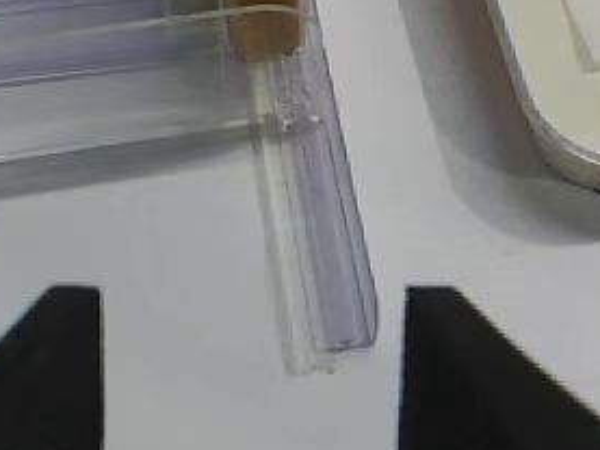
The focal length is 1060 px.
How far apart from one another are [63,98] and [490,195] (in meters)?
0.152

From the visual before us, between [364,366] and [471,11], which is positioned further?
[471,11]

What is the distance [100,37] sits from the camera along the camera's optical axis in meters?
0.383

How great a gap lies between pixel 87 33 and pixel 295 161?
95mm

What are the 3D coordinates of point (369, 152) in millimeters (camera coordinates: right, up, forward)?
(24, 25, 362)

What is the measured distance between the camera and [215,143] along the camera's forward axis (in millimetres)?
363

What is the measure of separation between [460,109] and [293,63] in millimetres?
61

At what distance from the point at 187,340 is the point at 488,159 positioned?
11.9cm

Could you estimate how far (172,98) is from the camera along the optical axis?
37.2 cm

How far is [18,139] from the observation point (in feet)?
1.190

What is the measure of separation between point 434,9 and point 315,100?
0.063 meters

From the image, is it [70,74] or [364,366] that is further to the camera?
[70,74]

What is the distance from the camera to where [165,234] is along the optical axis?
34.7cm

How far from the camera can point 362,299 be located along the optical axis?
0.337 metres

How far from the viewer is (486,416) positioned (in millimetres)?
92

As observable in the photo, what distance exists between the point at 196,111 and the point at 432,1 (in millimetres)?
100

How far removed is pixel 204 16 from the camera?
0.368 meters

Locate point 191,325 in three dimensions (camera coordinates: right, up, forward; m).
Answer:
(-0.034, -0.031, 0.333)

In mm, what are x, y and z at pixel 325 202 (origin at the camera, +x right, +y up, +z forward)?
(9, 8, 352)

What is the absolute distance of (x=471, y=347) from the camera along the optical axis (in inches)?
4.09
